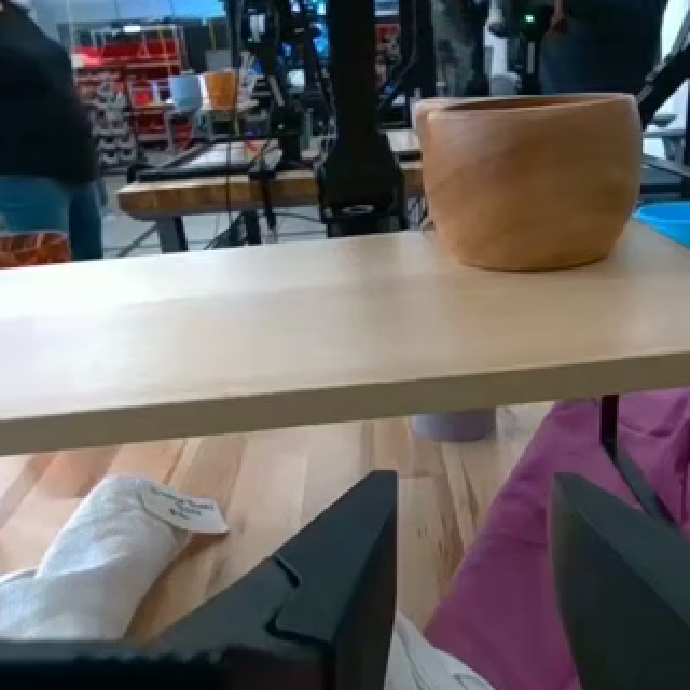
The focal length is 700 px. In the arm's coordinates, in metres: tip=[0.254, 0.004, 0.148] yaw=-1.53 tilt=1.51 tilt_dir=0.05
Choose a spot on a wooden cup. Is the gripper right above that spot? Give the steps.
Wooden cup: pixel (529, 177)
Going straight down, the gripper lands at: (490, 631)
Gap right in the image: about 0.033 m
Gap up in the image: about 0.187 m
Image right, in the arm's axes = (cos(yaw), sin(yaw)) = (cos(-1.53), sin(-1.53)) = (0.041, -0.999)
Image up, in the arm's axes = (-sin(yaw), cos(yaw)) = (0.999, 0.041)
Move = gap right * image right + gap up * image up = 0.033 * (0.041, -0.999) + 0.187 * (0.999, 0.041) = (0.188, -0.025) m
Target = tip + move = (0.254, 0.004) + (0.188, -0.025) = (0.442, -0.021) m
Length of the move = sqrt(0.188^2 + (-0.025)^2) = 0.190 m
Lined up (within 0.02 m)? 0.190 >= 0.02, so no
